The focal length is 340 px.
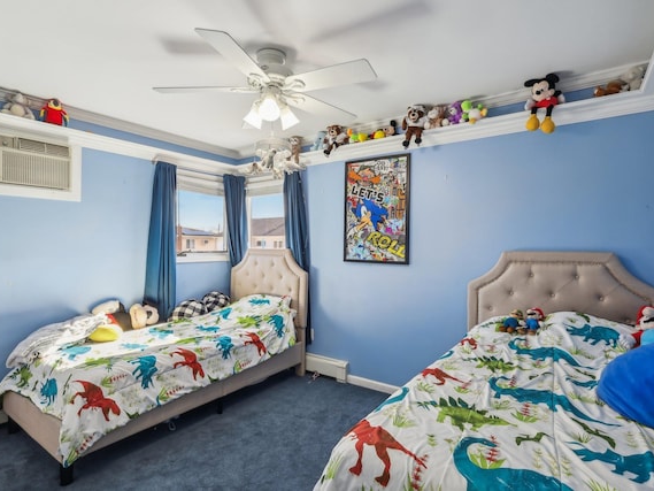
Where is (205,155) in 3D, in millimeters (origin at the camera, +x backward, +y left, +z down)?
(-4083, 1437, -1061)

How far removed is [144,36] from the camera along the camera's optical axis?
1915 millimetres

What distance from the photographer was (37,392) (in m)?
2.19

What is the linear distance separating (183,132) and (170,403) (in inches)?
103

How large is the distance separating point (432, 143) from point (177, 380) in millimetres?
2735

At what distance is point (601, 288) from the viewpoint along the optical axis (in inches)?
87.6

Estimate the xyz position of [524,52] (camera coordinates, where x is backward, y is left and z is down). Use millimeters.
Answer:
(-2022, -1181, -1152)

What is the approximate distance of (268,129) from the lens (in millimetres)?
3485

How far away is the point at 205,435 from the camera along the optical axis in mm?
2512

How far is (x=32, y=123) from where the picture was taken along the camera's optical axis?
267cm

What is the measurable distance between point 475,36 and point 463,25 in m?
0.13

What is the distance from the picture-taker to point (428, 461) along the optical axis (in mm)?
996

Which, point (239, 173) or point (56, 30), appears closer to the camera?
point (56, 30)

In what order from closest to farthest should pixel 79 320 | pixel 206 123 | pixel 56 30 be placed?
pixel 56 30 → pixel 79 320 → pixel 206 123

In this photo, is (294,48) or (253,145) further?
(253,145)

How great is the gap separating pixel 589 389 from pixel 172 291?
347 cm

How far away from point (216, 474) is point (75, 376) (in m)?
1.02

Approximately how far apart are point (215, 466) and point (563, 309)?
2.53 meters

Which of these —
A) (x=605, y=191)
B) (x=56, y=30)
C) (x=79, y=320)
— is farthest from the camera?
(x=79, y=320)

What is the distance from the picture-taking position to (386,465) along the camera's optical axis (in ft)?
3.34

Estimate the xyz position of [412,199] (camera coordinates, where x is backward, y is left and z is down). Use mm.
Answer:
(-3064, -767, -413)

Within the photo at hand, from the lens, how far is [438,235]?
293 centimetres

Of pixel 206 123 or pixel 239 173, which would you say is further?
pixel 239 173
